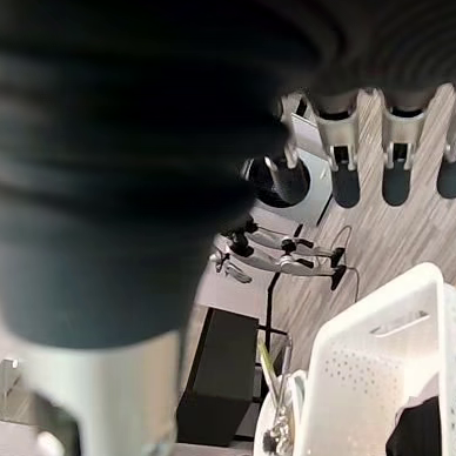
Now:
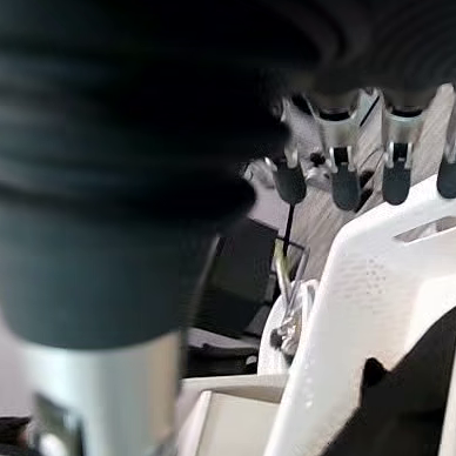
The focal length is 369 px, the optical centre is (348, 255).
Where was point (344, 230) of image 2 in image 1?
[324, 331]
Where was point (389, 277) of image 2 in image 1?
[372, 368]
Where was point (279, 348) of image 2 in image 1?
[273, 452]
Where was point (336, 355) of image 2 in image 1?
out of view
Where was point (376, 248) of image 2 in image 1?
[355, 342]
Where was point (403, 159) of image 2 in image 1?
on the gripper
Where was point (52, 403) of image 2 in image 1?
on the gripper
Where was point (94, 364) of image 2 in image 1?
on the gripper
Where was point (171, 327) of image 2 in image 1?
on the gripper
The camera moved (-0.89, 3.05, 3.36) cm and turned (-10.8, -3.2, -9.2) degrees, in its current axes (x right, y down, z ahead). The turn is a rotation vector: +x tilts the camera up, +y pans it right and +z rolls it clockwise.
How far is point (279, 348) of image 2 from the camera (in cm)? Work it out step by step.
Same point in image 1: (273, 452)
Lens distortion: small
Without the rotation = (273, 452) rotated by (10.8, 3.2, 9.2) degrees = (276, 357)
Parallax in y = 357 - 348 = 9 px, too small to triangulate
Depth: about 103.2 cm
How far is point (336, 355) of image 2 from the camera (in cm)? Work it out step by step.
Same point in image 1: out of view, so can't triangulate
Depth: about 37.3 cm
